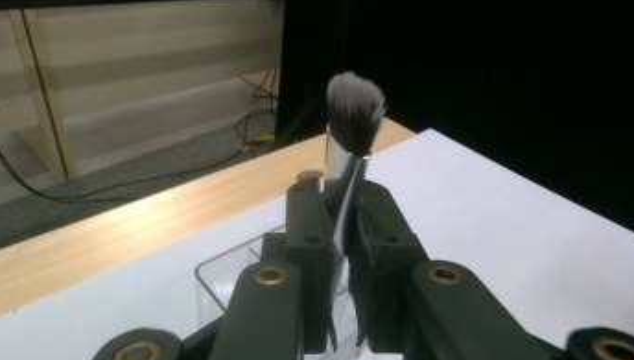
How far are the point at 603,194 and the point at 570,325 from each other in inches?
30.74

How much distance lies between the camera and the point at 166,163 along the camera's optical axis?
5.419ft

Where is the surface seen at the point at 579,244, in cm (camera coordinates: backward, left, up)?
(-48.7, -31.1, -7.7)

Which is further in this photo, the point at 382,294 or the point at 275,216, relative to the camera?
the point at 275,216

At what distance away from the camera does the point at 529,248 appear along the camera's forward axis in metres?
0.467

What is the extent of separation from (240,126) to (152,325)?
1.750 metres

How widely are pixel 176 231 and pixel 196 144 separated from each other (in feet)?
4.743

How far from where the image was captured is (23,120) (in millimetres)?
1209

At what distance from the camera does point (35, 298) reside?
33.3 centimetres

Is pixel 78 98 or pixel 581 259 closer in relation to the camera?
pixel 581 259

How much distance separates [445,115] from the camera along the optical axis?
1.271 m

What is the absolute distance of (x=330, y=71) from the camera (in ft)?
5.094

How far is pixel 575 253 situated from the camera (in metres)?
0.471

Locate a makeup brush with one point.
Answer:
(352, 135)

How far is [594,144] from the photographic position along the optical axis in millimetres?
985

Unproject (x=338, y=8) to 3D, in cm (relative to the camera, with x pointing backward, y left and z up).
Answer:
(-141.1, -7.2, 60.0)

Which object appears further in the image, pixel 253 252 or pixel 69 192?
pixel 69 192

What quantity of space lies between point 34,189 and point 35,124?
0.906ft
